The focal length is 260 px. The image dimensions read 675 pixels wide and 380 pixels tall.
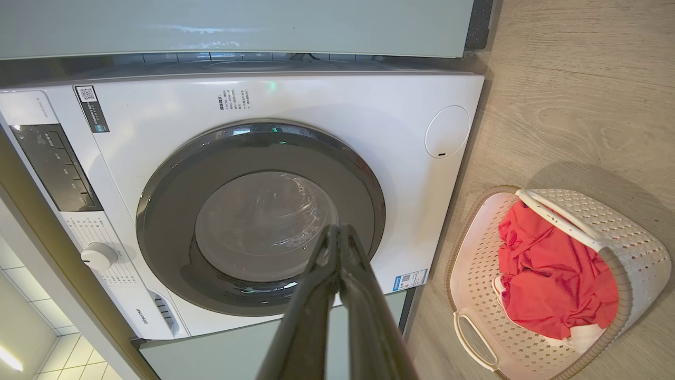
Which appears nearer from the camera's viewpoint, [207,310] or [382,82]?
[382,82]

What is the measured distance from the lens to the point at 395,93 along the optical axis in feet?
1.581

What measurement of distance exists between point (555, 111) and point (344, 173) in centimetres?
37.0

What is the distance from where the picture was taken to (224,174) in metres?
0.446

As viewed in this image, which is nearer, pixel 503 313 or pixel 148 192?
pixel 148 192

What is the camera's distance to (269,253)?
608 millimetres

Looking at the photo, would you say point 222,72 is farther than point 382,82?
No

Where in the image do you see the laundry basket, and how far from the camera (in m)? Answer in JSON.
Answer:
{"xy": [622, 238], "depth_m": 0.265}

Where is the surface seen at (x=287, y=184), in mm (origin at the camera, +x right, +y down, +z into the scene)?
(-98, -7, 531)

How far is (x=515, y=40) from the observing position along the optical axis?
47.4 centimetres

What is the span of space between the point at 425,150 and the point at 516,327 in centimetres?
36.9

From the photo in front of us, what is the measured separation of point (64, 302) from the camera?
476 millimetres

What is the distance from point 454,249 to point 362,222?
0.622ft

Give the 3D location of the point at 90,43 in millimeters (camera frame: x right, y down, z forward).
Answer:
(-346, -205, 348)

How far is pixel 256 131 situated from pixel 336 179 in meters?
0.173

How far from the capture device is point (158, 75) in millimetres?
389

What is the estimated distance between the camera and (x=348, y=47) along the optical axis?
1.433 ft

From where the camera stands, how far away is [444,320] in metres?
0.778
